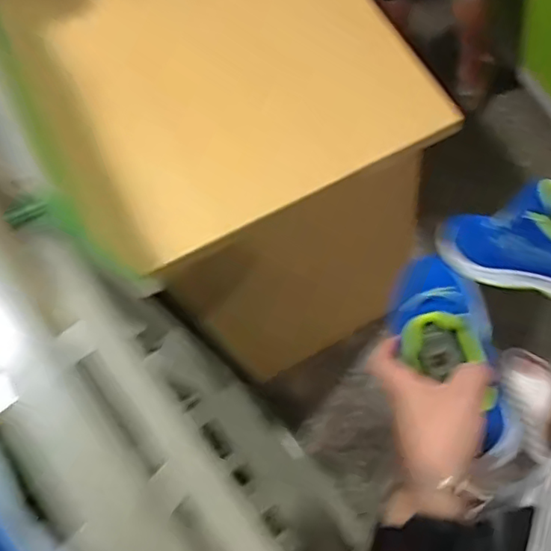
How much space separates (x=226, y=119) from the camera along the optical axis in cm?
86.2

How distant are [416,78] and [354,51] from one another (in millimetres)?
105

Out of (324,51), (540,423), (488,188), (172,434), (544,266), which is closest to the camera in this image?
(172,434)

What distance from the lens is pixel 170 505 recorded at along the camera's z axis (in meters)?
0.297

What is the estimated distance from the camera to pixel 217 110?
854 millimetres

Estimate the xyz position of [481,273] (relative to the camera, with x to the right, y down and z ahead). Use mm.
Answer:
(212, -2, 563)

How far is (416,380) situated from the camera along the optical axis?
0.417 metres

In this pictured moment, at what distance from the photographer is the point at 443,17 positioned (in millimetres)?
1724

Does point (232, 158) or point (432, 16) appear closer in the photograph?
point (232, 158)

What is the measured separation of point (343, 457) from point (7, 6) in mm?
1057

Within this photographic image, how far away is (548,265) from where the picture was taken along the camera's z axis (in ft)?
1.618

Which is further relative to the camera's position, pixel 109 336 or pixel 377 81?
pixel 377 81

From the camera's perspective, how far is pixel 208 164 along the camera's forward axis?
806 mm

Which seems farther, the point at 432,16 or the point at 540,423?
the point at 432,16

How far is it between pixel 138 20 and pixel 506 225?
2.048ft

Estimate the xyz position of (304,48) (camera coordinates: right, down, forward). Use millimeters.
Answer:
(51, -334, 862)

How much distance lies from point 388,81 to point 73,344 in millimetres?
642

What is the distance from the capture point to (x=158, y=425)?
31.9cm

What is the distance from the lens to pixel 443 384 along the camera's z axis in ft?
1.314

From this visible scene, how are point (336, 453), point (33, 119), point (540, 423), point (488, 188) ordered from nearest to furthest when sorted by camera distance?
point (33, 119)
point (540, 423)
point (336, 453)
point (488, 188)

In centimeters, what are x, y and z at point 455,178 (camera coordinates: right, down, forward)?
(55.6, -29.7, 169.0)

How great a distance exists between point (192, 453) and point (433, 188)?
5.157 ft

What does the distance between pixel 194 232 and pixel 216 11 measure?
35.6 centimetres
